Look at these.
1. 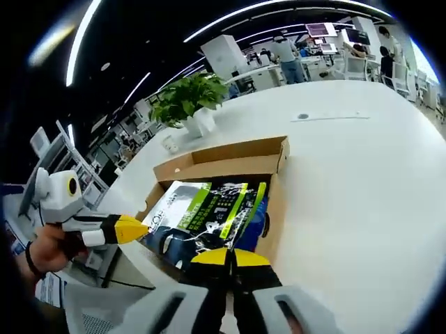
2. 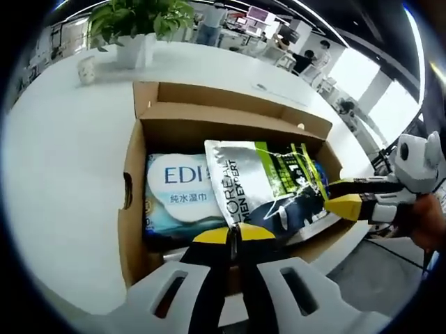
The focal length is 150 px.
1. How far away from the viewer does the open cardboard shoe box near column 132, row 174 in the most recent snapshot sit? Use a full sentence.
The range from the camera to the open cardboard shoe box near column 132, row 174 in the most recent snapshot is 98 mm.
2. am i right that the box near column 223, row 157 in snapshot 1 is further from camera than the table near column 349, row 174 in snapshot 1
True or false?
True
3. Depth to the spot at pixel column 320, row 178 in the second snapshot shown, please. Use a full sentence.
From where the picture was taken, the spot at pixel column 320, row 178 in the second snapshot shown is about 187 mm away.
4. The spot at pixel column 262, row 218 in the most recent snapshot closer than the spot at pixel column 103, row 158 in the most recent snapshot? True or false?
True
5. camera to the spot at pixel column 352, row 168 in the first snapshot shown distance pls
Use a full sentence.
The z-distance from the camera to the spot at pixel column 352, row 168 in the first snapshot shown is 222 mm.
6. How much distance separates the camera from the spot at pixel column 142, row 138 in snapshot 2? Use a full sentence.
The z-distance from the camera to the spot at pixel column 142, row 138 in snapshot 2 is 130 mm.
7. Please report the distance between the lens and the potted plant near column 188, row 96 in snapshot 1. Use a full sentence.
The depth at the potted plant near column 188, row 96 in snapshot 1 is 535 mm.
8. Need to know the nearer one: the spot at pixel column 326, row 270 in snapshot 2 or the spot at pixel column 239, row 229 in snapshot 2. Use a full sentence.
In the comparison between the spot at pixel column 326, row 270 in snapshot 2 and the spot at pixel column 239, row 229 in snapshot 2, the closer to the camera is the spot at pixel column 239, row 229 in snapshot 2.
